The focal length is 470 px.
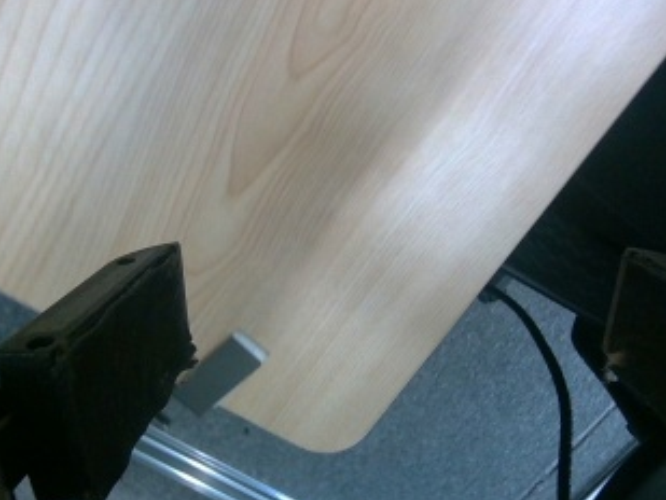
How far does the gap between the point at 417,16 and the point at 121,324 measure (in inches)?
6.34

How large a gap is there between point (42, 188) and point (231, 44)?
0.344 feet

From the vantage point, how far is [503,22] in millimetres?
182

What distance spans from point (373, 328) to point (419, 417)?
0.817m

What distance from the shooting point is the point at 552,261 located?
0.339 meters

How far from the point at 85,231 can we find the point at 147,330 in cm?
15.4

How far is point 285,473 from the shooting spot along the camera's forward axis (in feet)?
3.286

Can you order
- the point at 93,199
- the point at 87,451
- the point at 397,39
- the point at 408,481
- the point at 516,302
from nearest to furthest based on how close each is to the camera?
the point at 87,451
the point at 397,39
the point at 93,199
the point at 516,302
the point at 408,481

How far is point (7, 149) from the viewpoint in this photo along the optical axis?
7.96 inches

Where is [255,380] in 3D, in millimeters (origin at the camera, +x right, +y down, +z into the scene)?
(-38, 64, 229)

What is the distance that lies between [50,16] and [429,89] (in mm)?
152

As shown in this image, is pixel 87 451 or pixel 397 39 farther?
pixel 397 39

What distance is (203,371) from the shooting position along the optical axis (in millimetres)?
225

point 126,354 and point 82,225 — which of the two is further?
point 82,225

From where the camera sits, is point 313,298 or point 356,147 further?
point 313,298

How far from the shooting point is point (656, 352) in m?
0.080

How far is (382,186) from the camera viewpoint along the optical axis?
0.660 ft

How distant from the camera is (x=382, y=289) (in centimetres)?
21.6

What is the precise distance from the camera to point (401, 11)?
0.587 ft

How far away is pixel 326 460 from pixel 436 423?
247mm

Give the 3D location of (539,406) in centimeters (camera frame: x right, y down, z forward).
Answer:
(43.4, 32.7, 95.7)

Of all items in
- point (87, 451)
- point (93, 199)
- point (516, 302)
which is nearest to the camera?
point (87, 451)

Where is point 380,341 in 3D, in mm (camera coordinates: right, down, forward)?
(23, 44, 224)
